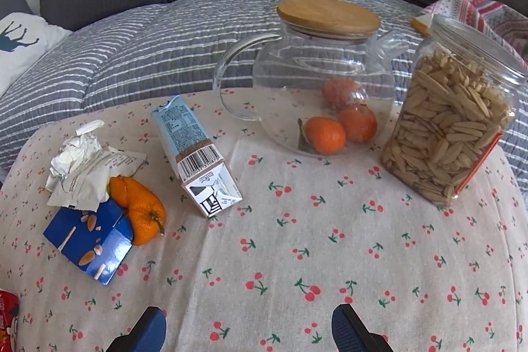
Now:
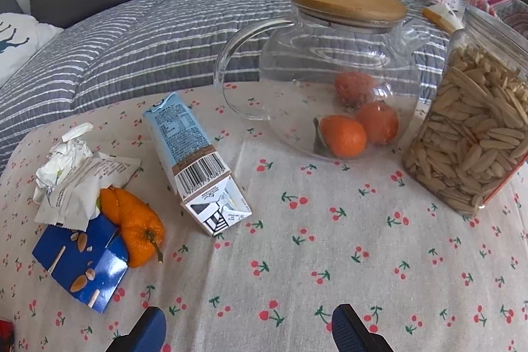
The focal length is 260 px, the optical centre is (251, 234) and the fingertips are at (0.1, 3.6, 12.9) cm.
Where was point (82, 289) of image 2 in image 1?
[89, 262]
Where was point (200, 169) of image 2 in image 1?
[199, 157]
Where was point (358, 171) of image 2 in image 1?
[338, 165]
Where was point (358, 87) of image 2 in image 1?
[339, 91]
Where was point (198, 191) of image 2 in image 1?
[196, 175]
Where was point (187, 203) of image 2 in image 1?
[186, 185]
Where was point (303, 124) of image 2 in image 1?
[291, 125]
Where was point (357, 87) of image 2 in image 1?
[338, 92]
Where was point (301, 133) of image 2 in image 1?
[289, 133]
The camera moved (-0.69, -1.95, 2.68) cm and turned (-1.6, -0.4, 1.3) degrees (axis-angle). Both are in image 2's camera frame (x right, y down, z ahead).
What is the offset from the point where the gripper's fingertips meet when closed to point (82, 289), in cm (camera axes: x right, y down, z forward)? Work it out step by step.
Same point in image 1: (89, 262)
Lens distortion: too large to triangulate
Depth ≈ 16.0 cm
Right of the camera ≈ -12.5 cm
Down from the camera ≈ 4.1 cm
Offset = (right, down, depth) - fingertips = (-12.5, 4.1, 16.0) - (0.1, 3.6, 12.9) = (-12.6, 0.5, 3.1) cm
Is that point where the fingertips would close? no
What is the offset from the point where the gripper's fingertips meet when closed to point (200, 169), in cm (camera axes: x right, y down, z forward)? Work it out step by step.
Same point in image 1: (199, 157)
Lens distortion: small
Corrected for the turn = (199, 157) rotated by (1.6, 0.4, -1.3) degrees = (199, 150)
Shift in y = 150 - 169 = -19 px
Pixels from centre = 150 - 234 = -84 px
Depth = (focal length · move down - pixels from centre · move ahead) / shift = (260 · (-1.95) - (-84) · 2.68) / (-19) = (-507 - (-225.12)) / (-19) = -281.88 / (-19) = 14.8 cm
Right of the camera ≈ -3.0 cm
Down from the camera ≈ -3.9 cm
Offset = (right, down, depth) - fingertips = (-3.0, -3.9, 14.8) - (0.1, 3.6, 12.9) = (-3.1, -7.5, 1.9) cm
Is that point where the fingertips would close? no
